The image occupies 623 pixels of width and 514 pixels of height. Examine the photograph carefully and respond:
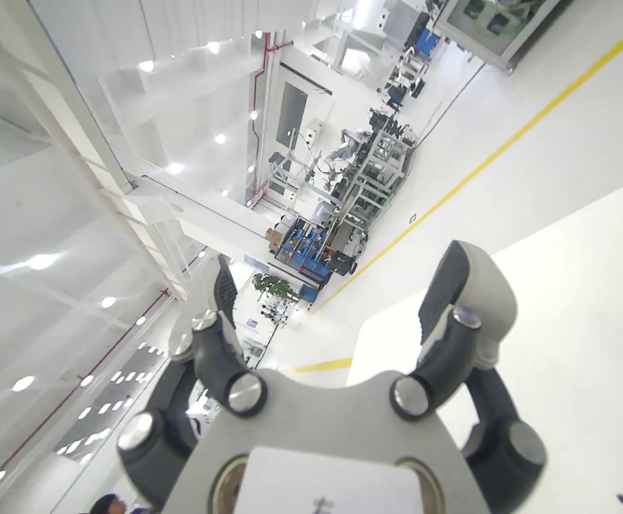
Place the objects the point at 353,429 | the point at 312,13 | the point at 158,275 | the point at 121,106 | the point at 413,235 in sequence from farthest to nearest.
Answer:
the point at 158,275 → the point at 312,13 → the point at 121,106 → the point at 413,235 → the point at 353,429

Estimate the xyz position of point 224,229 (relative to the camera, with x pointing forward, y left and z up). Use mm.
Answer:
(5433, 2659, 290)

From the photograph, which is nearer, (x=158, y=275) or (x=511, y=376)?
(x=511, y=376)

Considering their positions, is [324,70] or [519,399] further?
[324,70]

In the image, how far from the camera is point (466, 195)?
73.71 inches

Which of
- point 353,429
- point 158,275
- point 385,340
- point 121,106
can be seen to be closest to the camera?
point 353,429

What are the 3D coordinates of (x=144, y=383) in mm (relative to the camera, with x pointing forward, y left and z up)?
(5714, 4886, -3770)

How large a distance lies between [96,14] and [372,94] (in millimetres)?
5037

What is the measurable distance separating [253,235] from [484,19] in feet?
17.58

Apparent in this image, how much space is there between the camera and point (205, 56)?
14.228ft

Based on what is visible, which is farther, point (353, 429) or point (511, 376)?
point (511, 376)

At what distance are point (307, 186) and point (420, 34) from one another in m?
4.43

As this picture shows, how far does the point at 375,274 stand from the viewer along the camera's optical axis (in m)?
2.99

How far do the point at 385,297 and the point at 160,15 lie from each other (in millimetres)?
5182

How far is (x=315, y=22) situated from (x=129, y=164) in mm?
5416

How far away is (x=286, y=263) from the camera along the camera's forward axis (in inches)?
218.14

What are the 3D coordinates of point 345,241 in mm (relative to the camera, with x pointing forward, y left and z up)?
(4946, -337, -25)

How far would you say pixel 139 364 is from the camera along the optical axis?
228.89 inches

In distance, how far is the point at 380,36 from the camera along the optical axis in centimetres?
515.8

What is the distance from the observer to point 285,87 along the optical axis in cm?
588.2

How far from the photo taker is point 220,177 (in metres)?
6.39

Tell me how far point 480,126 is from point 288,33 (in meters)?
5.44

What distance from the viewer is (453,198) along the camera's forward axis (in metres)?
2.04
